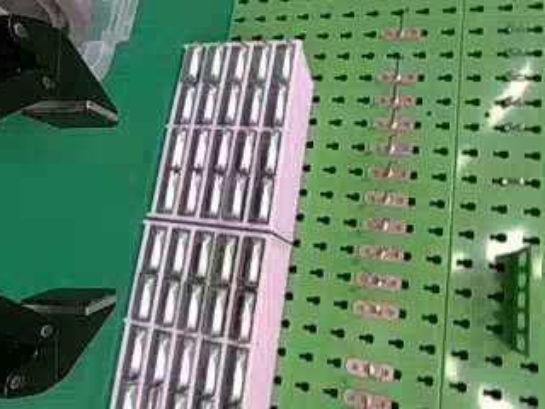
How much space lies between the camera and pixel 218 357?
532 millimetres

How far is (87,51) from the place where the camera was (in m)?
0.313

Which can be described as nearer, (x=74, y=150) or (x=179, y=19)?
(x=74, y=150)

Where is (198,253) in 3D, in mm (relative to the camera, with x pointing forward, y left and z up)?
(584, 118, -77)

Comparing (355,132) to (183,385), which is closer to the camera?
(183,385)

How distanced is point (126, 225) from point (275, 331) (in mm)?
303

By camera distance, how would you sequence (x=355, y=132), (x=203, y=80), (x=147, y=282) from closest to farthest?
1. (x=147, y=282)
2. (x=203, y=80)
3. (x=355, y=132)

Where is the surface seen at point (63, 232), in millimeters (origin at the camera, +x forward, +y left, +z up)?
(460, 263, -35)

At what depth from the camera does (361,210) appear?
68.4cm

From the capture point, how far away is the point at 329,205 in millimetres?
702

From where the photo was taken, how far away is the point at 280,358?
660 mm

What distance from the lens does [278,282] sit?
0.628 meters

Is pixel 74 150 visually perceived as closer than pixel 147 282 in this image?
Yes

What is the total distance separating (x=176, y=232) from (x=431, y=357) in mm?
467

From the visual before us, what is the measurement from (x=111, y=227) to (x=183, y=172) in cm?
14.4

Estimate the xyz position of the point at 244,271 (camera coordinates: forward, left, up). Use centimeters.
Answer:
(55.6, 4.3, -10.2)

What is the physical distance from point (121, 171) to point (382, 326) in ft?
1.632

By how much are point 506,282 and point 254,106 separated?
1.653ft

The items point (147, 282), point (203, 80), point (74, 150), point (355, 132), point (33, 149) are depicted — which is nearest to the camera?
point (33, 149)

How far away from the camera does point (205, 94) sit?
649 millimetres

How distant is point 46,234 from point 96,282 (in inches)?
4.49

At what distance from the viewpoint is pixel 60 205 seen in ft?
1.489

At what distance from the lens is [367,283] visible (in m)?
0.652
